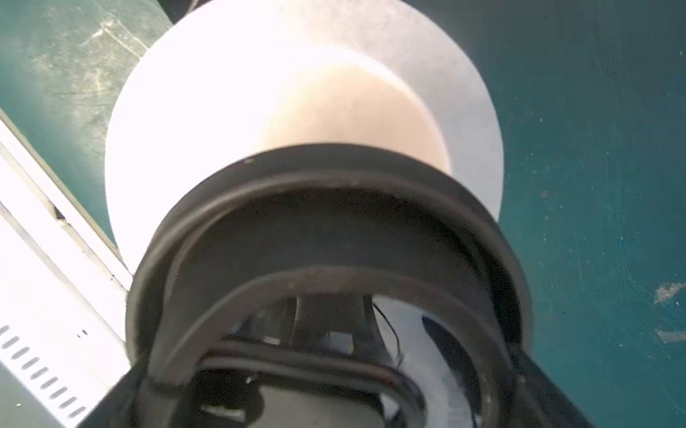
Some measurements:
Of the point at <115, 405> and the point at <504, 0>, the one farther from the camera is the point at <504, 0>.
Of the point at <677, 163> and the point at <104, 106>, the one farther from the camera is the point at <677, 163>.
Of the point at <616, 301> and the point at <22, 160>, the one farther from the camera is the point at <616, 301>.
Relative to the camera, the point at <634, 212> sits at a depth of 34.7 cm.
